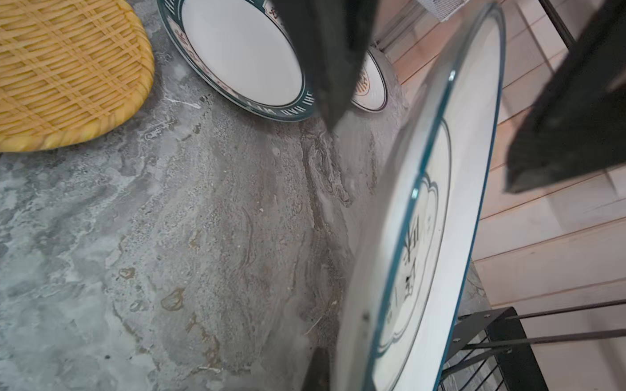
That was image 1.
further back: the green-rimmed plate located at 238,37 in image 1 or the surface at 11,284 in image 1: green-rimmed plate located at 238,37 in image 1
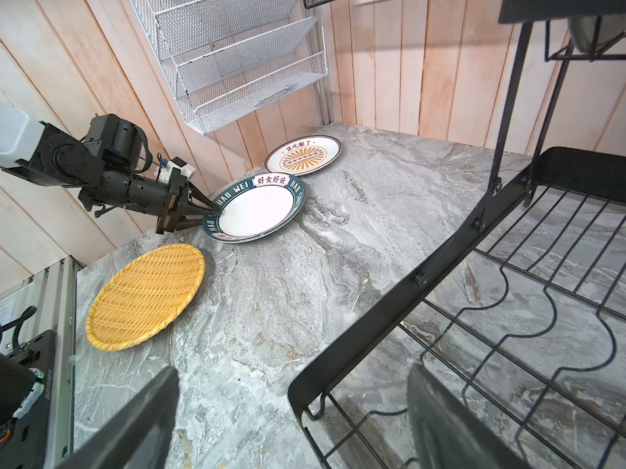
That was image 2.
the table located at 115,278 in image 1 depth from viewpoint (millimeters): 198
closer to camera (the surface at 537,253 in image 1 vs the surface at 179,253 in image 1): surface at 179,253 in image 1
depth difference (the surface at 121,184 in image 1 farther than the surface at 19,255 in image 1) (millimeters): 45
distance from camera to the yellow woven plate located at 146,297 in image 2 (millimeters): 382
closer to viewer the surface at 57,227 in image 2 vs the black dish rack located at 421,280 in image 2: black dish rack located at 421,280 in image 2
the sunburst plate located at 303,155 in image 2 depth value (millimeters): 620
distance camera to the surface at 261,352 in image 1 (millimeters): 233
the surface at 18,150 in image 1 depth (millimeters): 176
